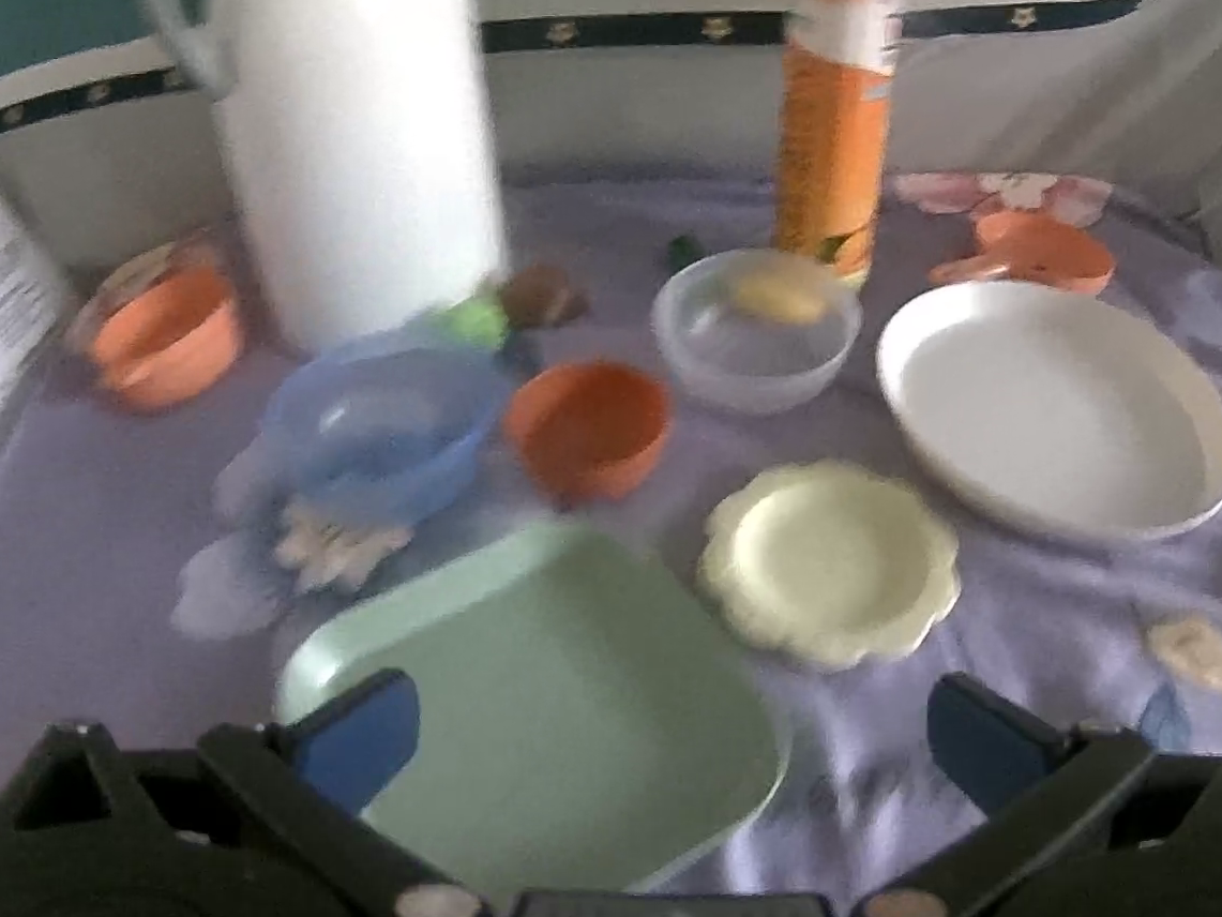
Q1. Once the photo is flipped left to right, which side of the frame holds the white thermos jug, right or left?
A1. right

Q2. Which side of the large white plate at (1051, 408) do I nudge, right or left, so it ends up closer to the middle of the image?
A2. right

